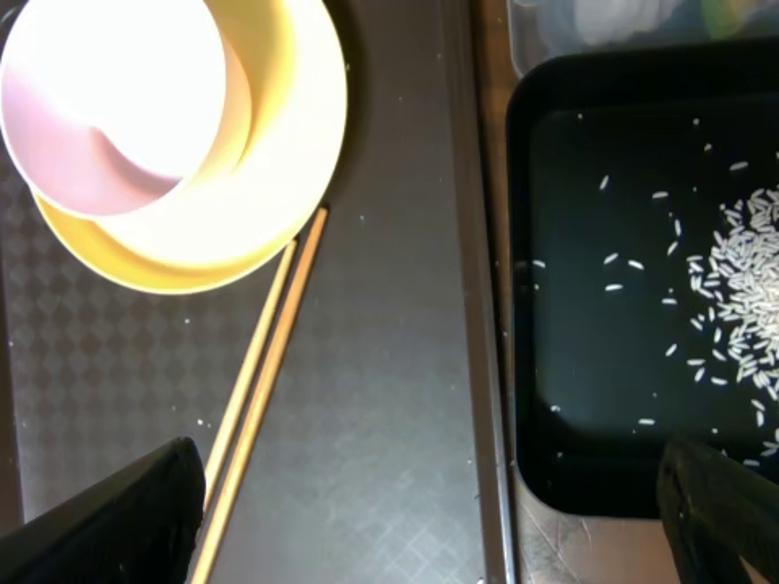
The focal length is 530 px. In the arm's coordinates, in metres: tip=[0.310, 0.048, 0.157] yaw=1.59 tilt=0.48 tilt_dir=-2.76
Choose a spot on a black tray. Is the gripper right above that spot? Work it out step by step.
Black tray: pixel (604, 111)
Going straight down, the gripper lands at: (483, 366)
Gap right in the picture ≈ 0.056 m
Gap up in the picture ≈ 0.120 m
Picture right, in the arm's axes = (cos(yaw), sin(yaw)) = (cos(1.59), sin(1.59)) = (-0.019, 1.000)
Picture up, in the arm's axes = (-sin(yaw), cos(yaw)) = (-1.000, -0.019)
Move = gap right × picture right + gap up × picture up = 0.056 × (-0.019, 1.000) + 0.120 × (-1.000, -0.019) = (-0.121, 0.054) m
New position = tip + move = (0.310, 0.048) + (-0.121, 0.054) = (0.189, 0.102) m
Distance to move = √((-0.121)² + 0.054²) = 0.133 m
Lined up (within 0.02 m)? 0.133 ≥ 0.02, so no
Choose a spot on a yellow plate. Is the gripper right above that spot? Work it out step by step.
Yellow plate: pixel (177, 249)
Going straight down, the gripper lands at: (483, 366)
Gap right in the picture ≈ -0.165 m
Gap up in the picture ≈ 0.059 m
Picture right, in the arm's axes = (cos(yaw), sin(yaw)) = (cos(1.59), sin(1.59)) = (-0.019, 1.000)
Picture up, in the arm's axes = (-sin(yaw), cos(yaw)) = (-1.000, -0.019)
Move = gap right × picture right + gap up × picture up = -0.165 × (-0.019, 1.000) + 0.059 × (-1.000, -0.019) = (-0.056, -0.166) m
New position = tip + move = (0.310, 0.048) + (-0.056, -0.166) = (0.254, -0.118) m
Distance to move = √((-0.056)² + (-0.166)²) = 0.175 m
Lined up (within 0.02 m)? 0.175 ≥ 0.02, so no
